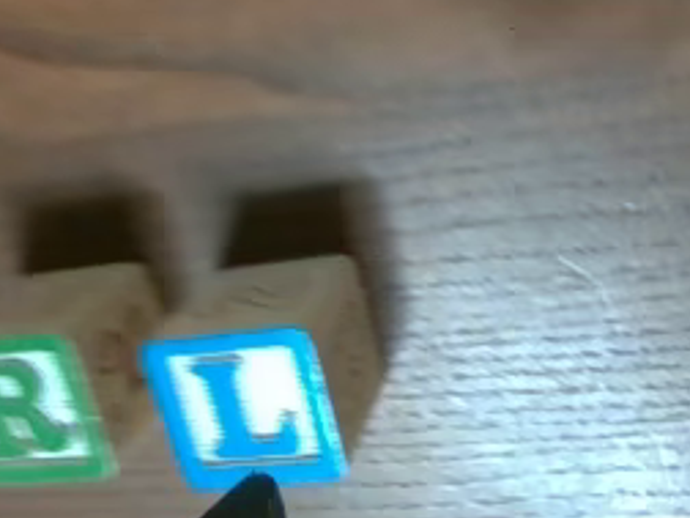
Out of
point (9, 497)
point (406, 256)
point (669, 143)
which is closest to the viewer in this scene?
point (669, 143)

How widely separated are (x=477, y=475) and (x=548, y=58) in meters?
0.089

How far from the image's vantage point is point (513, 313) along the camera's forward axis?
17.0 centimetres

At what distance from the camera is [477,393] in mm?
179

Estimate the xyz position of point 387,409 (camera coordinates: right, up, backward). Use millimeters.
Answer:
(10, -31, -187)

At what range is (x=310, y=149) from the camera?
0.554 feet

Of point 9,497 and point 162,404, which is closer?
point 162,404

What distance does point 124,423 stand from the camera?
6.92 inches

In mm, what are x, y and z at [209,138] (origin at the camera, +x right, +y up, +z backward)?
(-25, 23, -174)

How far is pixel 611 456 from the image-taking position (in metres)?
0.177

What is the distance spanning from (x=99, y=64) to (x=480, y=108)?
7.2 centimetres

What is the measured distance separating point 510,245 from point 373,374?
0.124 ft

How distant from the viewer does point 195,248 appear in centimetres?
18.4

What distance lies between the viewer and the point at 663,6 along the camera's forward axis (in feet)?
0.460

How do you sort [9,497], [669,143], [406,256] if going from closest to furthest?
[669,143] < [406,256] < [9,497]

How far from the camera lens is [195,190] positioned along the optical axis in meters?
0.179

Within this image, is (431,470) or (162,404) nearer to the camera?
(162,404)

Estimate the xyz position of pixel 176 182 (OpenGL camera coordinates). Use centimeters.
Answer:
(-3.1, 1.5, -18.0)

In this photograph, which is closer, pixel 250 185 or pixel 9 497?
pixel 250 185

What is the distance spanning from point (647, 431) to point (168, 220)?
0.104 metres

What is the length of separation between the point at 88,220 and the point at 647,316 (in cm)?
11.2

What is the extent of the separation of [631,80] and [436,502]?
0.099 meters

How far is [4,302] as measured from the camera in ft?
0.605
